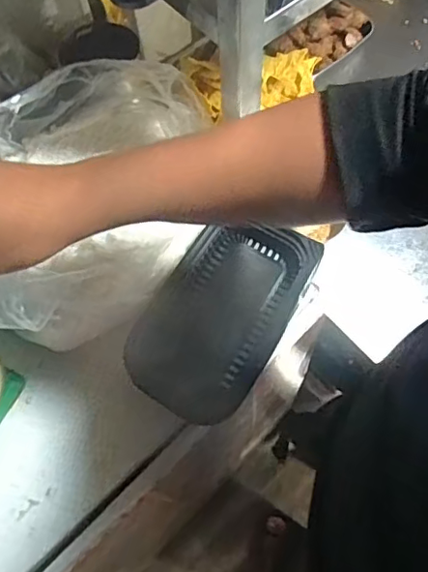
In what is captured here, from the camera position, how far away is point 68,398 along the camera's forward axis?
659 mm

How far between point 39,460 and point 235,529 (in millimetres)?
928

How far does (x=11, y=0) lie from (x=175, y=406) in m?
0.549

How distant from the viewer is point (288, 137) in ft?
1.119

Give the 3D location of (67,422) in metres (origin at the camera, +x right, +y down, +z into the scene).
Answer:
(-0.150, 0.131, 0.651)

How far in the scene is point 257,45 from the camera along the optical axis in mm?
466

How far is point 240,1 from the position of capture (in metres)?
0.406

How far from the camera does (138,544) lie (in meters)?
1.437

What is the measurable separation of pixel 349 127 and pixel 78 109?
43.0 cm

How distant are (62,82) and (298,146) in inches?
14.57

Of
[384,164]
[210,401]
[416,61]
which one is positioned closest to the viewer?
[384,164]

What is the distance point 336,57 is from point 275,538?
1.101 meters

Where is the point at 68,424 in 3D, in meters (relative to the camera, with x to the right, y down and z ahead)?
(-0.149, 0.132, 0.650)

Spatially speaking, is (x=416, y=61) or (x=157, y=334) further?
(x=416, y=61)

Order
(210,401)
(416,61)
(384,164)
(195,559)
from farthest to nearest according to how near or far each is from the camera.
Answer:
1. (195,559)
2. (416,61)
3. (210,401)
4. (384,164)

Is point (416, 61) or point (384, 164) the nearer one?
point (384, 164)

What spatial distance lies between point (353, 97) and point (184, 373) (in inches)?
14.36

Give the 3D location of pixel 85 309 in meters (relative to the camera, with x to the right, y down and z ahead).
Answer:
(-0.128, 0.014, 0.598)

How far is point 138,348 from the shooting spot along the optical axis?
2.014 feet

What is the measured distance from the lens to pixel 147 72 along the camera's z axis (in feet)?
1.885

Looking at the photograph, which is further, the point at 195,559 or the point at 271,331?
the point at 195,559

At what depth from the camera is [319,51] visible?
2.847ft

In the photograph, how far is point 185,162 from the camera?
354 mm
